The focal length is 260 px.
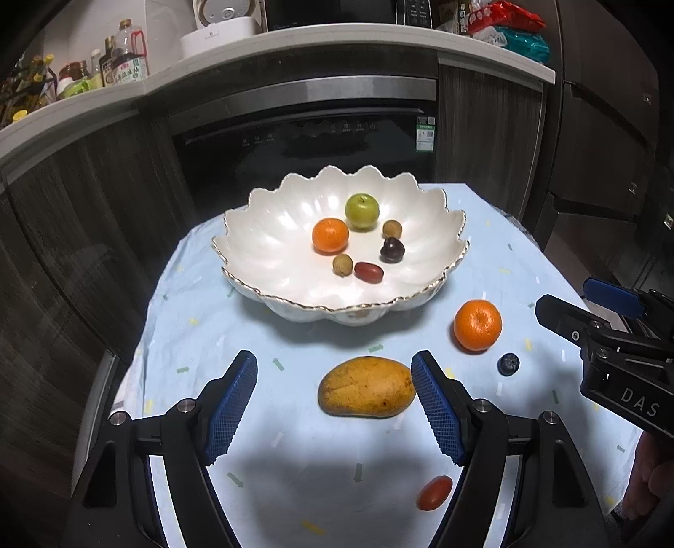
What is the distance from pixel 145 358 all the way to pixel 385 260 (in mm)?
302

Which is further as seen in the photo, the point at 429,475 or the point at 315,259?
the point at 315,259

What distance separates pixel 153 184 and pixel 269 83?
32.9 cm

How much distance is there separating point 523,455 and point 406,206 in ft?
1.116

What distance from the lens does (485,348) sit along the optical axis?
20.0 centimetres

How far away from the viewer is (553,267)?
0.267m

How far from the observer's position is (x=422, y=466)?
148mm

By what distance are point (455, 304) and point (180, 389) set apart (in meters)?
0.292

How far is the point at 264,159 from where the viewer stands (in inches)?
19.75

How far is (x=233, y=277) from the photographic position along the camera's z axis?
0.210m

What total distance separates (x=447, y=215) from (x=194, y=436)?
0.314 m

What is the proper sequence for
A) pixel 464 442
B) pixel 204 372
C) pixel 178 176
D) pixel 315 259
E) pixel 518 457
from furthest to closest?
1. pixel 178 176
2. pixel 315 259
3. pixel 204 372
4. pixel 518 457
5. pixel 464 442

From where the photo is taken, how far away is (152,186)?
1.438 feet

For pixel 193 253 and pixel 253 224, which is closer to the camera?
pixel 253 224

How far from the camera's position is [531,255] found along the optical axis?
29.0 cm

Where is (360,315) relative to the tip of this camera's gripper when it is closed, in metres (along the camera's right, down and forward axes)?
(0.020, -0.014, 0.058)

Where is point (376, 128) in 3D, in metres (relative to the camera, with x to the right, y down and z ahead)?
(0.090, -0.332, 0.465)

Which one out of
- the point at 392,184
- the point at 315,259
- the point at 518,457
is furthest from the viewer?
the point at 392,184

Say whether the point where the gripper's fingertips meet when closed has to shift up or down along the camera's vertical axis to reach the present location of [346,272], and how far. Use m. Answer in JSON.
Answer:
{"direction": "up", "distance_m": 0.051}

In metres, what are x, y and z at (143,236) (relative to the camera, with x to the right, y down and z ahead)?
(-0.387, -0.103, 0.415)

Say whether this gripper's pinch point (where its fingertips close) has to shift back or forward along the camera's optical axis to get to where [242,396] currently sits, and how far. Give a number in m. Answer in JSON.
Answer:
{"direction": "back", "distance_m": 0.037}

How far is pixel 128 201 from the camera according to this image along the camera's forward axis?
362 mm

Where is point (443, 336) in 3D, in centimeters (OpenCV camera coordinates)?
(10.5, 4.7, 23.0)

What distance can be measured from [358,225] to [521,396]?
10.97 inches

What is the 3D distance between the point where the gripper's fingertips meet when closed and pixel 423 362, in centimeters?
4.8

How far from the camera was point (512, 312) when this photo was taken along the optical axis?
236mm
